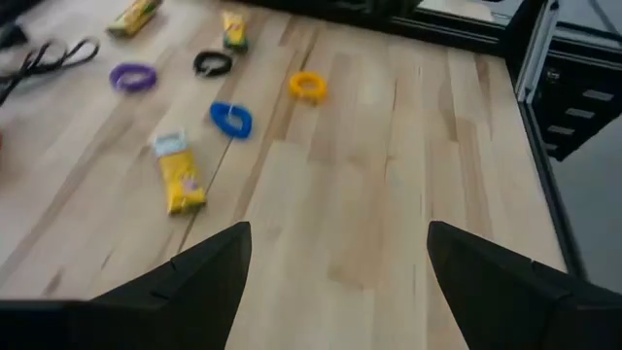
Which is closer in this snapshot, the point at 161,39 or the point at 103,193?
the point at 103,193

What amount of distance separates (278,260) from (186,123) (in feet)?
0.64

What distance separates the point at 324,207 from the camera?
315mm

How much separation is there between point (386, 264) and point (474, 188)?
14.7cm

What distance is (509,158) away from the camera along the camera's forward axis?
15.05 inches

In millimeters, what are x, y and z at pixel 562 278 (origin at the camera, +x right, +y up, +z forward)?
(53, -22, 67)

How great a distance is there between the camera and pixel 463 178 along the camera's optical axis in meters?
0.36

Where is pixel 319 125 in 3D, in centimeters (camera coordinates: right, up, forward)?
(0.6, 6.3, 37.9)

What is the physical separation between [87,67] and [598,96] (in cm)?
77.4

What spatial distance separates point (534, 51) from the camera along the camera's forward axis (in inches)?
17.64

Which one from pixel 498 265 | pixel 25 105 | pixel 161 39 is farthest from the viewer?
pixel 161 39

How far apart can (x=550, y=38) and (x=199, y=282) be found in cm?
56.9

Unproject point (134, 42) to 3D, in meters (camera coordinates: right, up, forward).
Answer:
(-0.249, 0.189, 0.434)

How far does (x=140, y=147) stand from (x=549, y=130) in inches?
27.04

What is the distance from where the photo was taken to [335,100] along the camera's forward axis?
0.41 m

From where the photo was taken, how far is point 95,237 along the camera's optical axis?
0.27 m

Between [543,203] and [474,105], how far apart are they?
15.8cm

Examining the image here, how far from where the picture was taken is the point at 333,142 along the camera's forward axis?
14.41 inches

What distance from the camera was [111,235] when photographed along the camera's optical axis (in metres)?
0.27

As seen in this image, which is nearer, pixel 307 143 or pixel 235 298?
pixel 235 298

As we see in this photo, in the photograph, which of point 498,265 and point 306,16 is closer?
point 498,265

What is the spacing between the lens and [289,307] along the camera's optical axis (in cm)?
25.7

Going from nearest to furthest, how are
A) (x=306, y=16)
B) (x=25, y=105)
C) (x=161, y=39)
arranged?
(x=25, y=105) → (x=161, y=39) → (x=306, y=16)
